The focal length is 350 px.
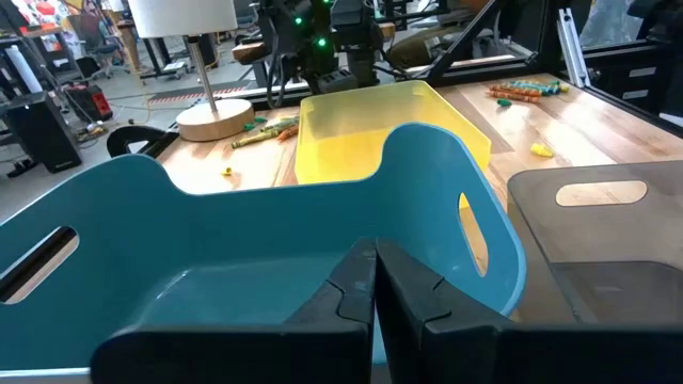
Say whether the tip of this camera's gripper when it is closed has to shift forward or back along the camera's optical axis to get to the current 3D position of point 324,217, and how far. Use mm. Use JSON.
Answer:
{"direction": "forward", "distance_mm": 186}

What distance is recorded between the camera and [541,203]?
0.343 metres

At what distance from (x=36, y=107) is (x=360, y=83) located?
131.29 inches

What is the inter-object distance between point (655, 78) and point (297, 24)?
70.2cm

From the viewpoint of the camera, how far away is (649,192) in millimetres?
332

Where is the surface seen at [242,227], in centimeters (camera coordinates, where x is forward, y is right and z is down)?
(30.7, -9.0, 2.9)

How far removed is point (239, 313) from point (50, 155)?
3677mm

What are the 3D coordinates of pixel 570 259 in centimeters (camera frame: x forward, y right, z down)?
(27.8, 18.5, 5.3)

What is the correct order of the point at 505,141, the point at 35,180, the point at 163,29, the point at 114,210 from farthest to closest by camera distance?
the point at 35,180, the point at 163,29, the point at 505,141, the point at 114,210

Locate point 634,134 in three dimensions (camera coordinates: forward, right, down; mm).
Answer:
(429, 366, -75)

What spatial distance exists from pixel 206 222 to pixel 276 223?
0.211 feet

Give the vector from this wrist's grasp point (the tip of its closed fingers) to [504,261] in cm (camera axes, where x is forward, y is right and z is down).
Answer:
(4.1, 6.0, 1.0)

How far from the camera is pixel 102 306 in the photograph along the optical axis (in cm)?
26.1

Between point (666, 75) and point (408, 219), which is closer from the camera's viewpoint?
point (408, 219)

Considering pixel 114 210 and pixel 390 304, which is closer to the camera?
pixel 390 304

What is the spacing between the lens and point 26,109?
2766mm

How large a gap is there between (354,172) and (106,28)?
20.179 ft

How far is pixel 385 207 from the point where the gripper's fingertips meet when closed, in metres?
0.179

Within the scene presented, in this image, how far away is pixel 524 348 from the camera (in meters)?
0.035

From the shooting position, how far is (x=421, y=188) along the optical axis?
0.853ft

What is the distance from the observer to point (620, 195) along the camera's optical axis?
33.7 cm

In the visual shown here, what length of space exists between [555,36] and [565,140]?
1.056 feet

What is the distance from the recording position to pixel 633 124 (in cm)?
45.3

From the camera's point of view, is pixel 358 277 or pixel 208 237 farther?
pixel 208 237

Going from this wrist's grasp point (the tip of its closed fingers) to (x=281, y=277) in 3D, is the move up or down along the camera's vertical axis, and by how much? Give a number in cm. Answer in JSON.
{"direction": "down", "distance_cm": 5.3}

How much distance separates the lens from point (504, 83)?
658 millimetres

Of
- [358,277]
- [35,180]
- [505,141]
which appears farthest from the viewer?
[35,180]
